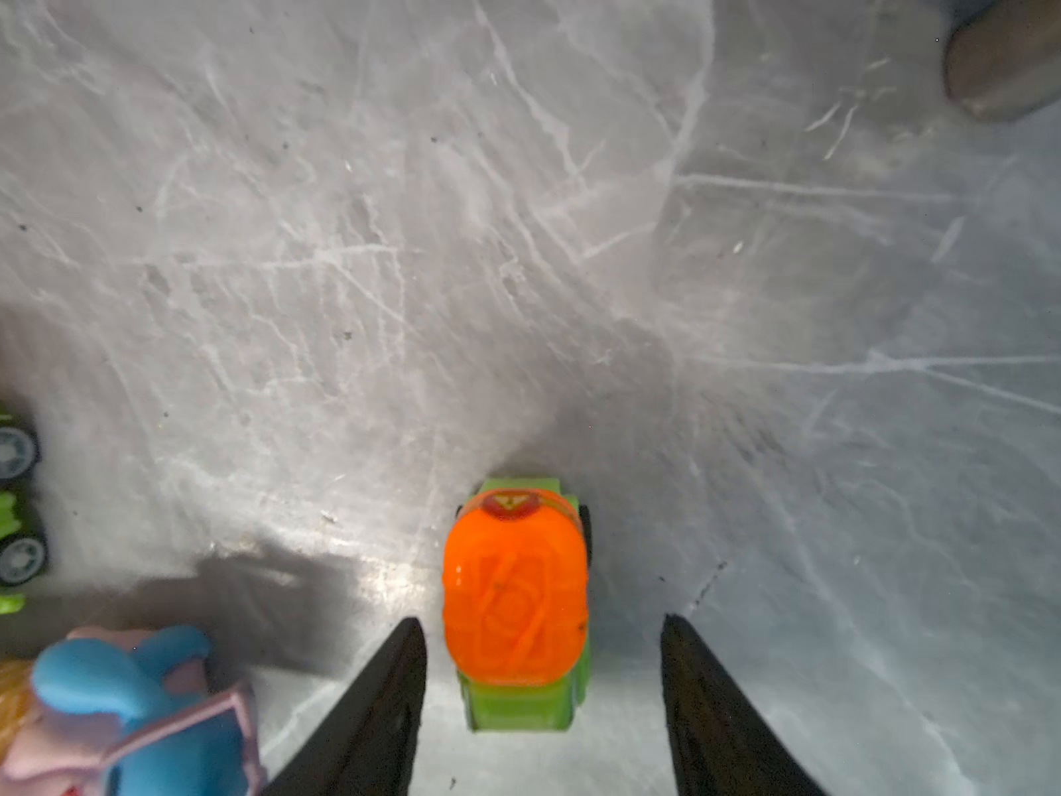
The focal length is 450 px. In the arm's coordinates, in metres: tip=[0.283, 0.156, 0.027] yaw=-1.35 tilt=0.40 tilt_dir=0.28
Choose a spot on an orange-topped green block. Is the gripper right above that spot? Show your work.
Orange-topped green block: pixel (516, 605)
Going straight down, the gripper lands at: (537, 640)
Error right in the image ≈ -0.002 m
Error up in the image ≈ 0.017 m
Image right, in the arm's axes = (cos(yaw), sin(yaw)) = (cos(-1.35), sin(-1.35)) = (0.219, -0.976)
Image up, in the arm's axes = (-sin(yaw), cos(yaw)) = (0.976, 0.219)
Move = error right × image right + error up × image up = -0.002 × (0.219, -0.976) + 0.017 × (0.976, 0.219) = (0.016, 0.006) m
New position = tip + move = (0.283, 0.156) + (0.016, 0.006) = (0.299, 0.162) m
Length of the move = √(0.016² + 0.006²) = 0.017 m
Lined up (within 0.02 m)? 0.017 < 0.02, so yes
